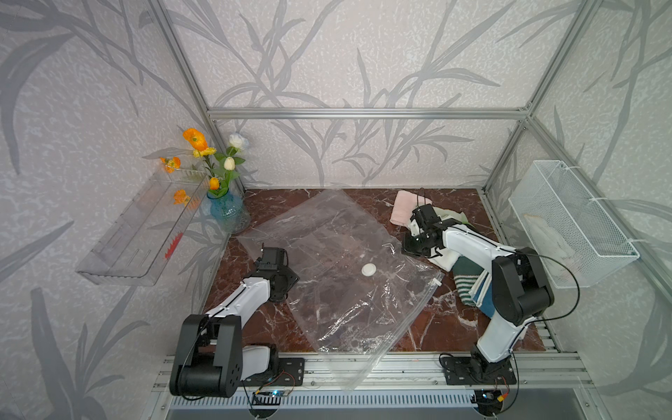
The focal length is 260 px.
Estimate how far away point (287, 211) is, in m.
1.156
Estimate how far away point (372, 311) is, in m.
0.867
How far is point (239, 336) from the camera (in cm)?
44.8
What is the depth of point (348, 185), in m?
1.267
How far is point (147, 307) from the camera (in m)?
0.719
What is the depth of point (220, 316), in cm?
46.0
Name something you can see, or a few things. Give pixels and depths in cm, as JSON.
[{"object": "orange white artificial flowers", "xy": [222, 165], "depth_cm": 91.1}, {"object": "blue glass vase", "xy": [228, 210], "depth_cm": 98.6}]
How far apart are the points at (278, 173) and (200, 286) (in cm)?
56.7
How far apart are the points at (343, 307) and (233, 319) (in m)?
0.479
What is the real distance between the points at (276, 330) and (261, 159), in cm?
71.0
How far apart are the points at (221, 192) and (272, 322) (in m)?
0.482
